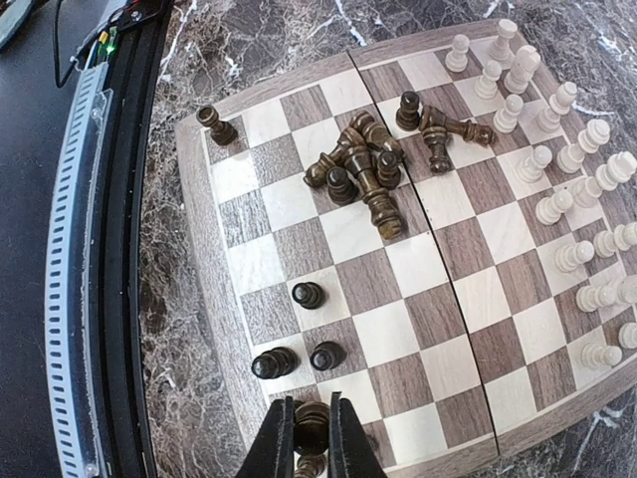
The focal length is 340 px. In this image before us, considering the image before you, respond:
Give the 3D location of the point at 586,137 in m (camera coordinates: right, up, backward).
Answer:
(0.155, 0.057, -0.141)

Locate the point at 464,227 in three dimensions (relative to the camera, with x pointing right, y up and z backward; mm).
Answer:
(89, 7, -181)

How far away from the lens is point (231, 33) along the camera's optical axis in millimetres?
286

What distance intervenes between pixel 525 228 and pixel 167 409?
0.271 m

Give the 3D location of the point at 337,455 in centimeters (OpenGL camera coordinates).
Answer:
(0.6, -4.7, -6.4)

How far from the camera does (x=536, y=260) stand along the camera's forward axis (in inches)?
6.63

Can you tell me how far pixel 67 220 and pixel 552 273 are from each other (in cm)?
39.4

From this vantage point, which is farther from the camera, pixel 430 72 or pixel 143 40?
pixel 143 40

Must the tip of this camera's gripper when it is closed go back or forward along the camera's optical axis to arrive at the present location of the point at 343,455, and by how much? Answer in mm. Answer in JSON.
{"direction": "back", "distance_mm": 30}

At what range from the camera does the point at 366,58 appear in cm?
21.9

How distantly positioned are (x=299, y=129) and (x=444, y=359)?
0.544 feet

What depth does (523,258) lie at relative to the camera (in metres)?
0.171

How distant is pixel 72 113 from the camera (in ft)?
1.017

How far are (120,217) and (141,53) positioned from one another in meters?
0.196

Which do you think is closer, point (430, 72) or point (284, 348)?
point (284, 348)

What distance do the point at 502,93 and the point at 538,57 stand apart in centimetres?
4.0

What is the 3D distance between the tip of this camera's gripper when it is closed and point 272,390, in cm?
9.9

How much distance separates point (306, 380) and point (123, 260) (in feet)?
0.585

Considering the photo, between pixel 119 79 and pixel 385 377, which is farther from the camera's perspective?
pixel 119 79

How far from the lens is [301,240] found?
0.199 metres

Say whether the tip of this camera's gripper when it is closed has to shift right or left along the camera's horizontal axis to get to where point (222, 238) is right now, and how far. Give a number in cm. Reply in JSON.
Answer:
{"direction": "left", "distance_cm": 5.5}

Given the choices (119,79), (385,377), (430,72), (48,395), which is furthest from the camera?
(119,79)

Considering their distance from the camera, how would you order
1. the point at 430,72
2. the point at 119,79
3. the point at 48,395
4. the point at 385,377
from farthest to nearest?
the point at 119,79 → the point at 48,395 → the point at 430,72 → the point at 385,377

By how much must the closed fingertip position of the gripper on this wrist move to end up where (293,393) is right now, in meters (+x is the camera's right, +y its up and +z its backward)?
(-0.010, -0.035, -0.087)

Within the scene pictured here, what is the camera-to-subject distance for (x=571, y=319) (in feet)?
0.512

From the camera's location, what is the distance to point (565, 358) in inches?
5.97

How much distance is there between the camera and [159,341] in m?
0.230
